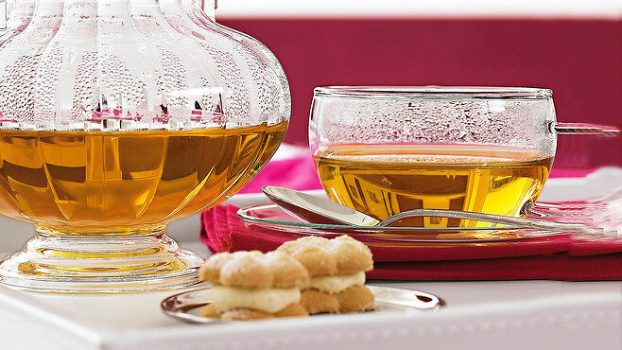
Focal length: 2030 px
> Along the viewing direction, how far away is the glass teapot located at (x=90, y=92)? Answer in mm. A rough figure will do.
821
> What's the span of the metal teaspoon located at (x=357, y=219) along its longest direction? Answer in mm. A rough figure will do.
153
> Determine the distance from the glass teacup located at (x=434, y=148) to the metal teaspoon located at (x=357, y=219). Answer in mm. A rough figure will do.
48
> Give me the range from the camera to the glass teacup located at (x=434, y=148). Answer in mm. A rough figure will do.
904
> how long the glass plate located at (x=381, y=295) is? Answer in mm. A rough figure will do.
106
